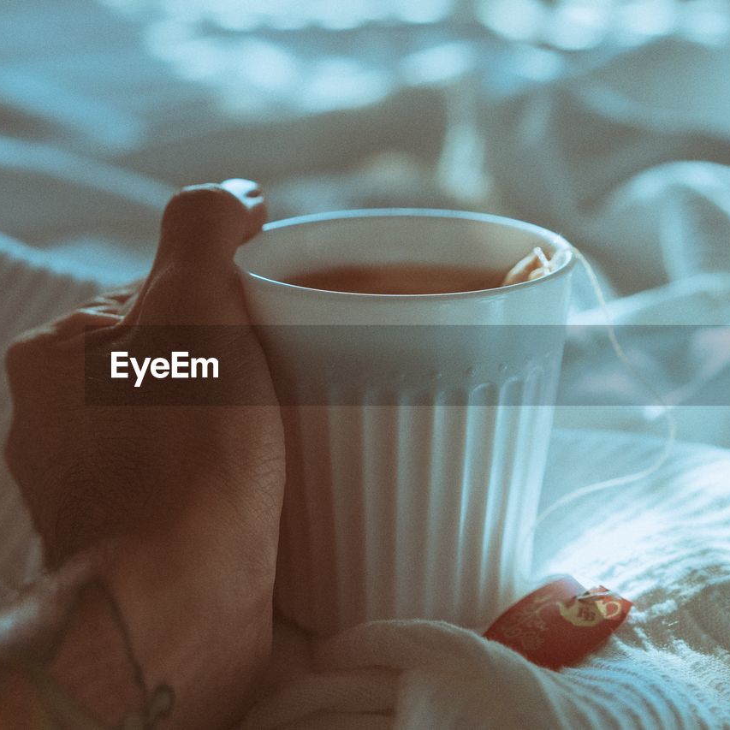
Judging from the image, the red tea bag tag seen at x=560, y=623 is about 3.9 cm long.
Taking its longest dimension, the white ceramic mug seen at x=433, y=424 measures about 10.2 cm.
Measured from the camera, the white ceramic mug seen at x=433, y=424 is 35.7 cm away.
The image puts the red tea bag tag seen at x=560, y=623 at a depth of 37.3 cm.
